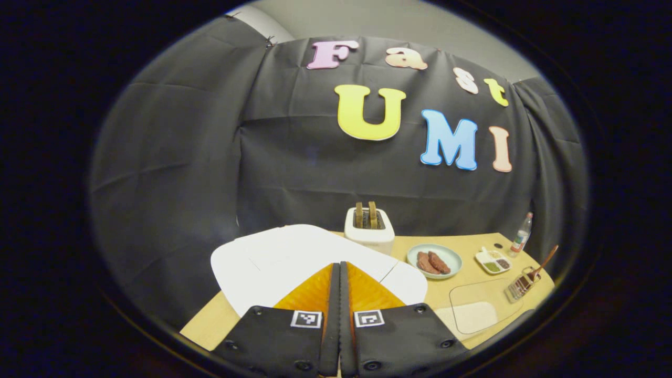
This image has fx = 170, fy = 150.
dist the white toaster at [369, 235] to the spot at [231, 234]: 858 mm
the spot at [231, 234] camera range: 850 mm
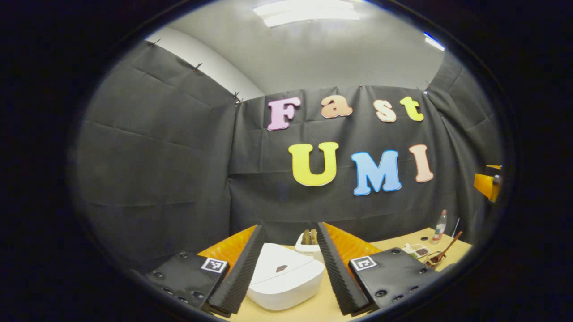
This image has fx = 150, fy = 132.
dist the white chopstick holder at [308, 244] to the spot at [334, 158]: 628 mm
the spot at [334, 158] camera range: 927 mm
